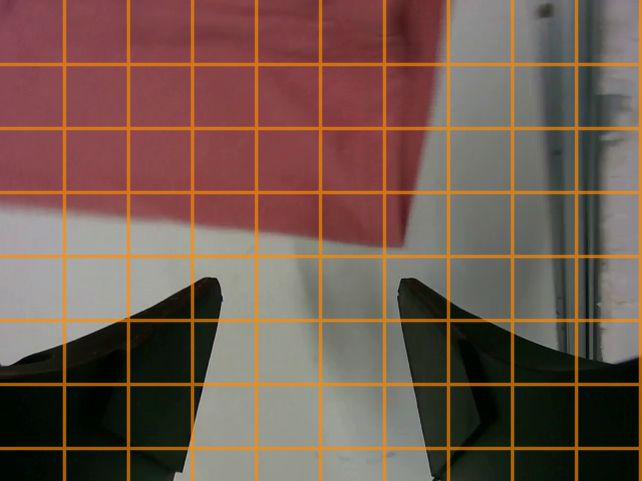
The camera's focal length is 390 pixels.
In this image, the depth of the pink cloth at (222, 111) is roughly 20 centimetres.
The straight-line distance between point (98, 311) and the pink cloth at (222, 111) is 17 centimetres.
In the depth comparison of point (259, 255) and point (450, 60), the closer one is point (450, 60).
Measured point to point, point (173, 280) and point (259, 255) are 6 centimetres apart.
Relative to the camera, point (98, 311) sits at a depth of 27 centimetres.
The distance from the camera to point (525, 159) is 19 centimetres.
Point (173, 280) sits 25 centimetres from the camera.
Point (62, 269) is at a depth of 26 centimetres.
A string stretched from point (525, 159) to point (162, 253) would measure 21 centimetres.
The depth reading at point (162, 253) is 24 centimetres.
